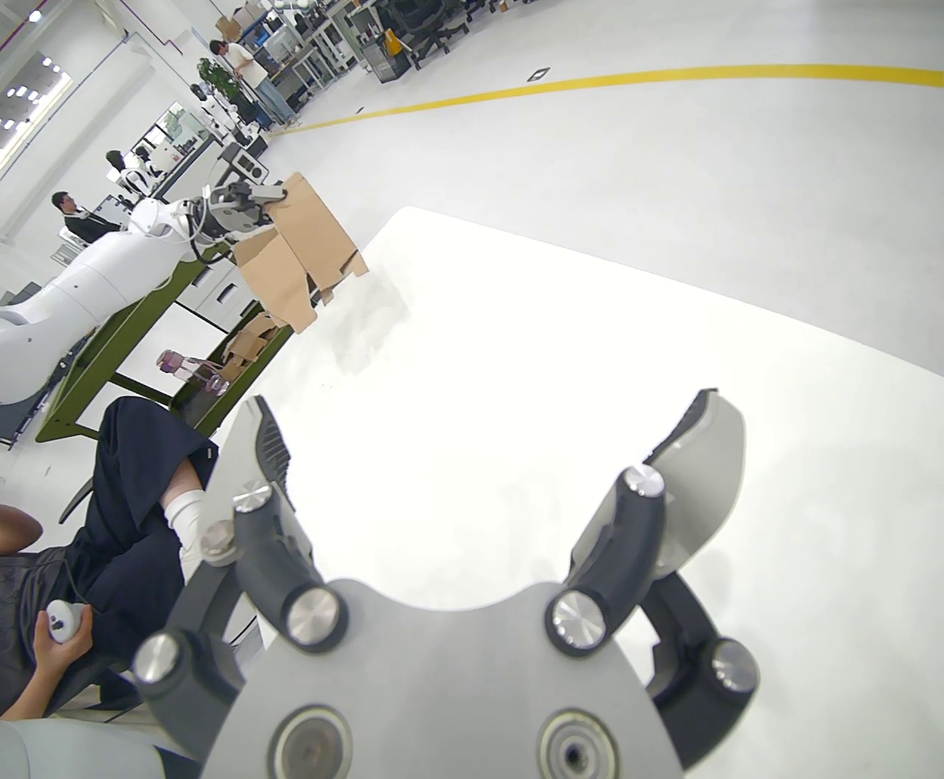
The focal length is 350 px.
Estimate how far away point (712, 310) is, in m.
0.309
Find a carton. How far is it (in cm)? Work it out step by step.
Pixel: (303, 255)
Edge pixels: (254, 294), (334, 219)
Span in pixels = √((334 − 254)² + (294 − 219)²) = 110 px
Actual span ≈ 15.4 cm
Depth = focal length × actual span / span in pixels = 350 × 15.4 / 110 = 49.0 cm
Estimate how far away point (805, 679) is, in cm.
17.6
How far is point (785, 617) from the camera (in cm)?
19.6
